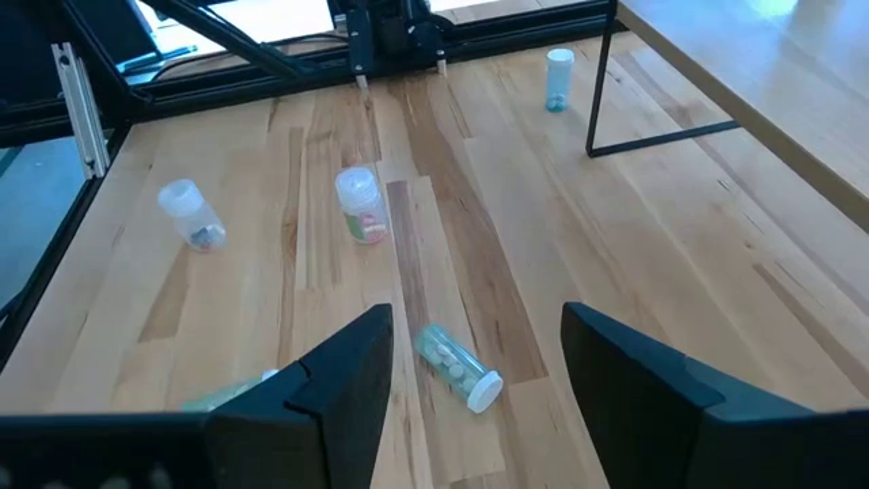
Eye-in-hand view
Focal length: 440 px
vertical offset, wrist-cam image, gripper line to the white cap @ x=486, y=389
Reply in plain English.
The white cap @ x=486, y=389 is 122 millimetres down.
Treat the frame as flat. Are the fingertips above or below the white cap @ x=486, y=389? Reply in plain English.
In the frame, the fingertips are above the white cap @ x=486, y=389.
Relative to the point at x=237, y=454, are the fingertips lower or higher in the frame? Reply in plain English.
In the frame, the fingertips appear higher than the point at x=237, y=454.
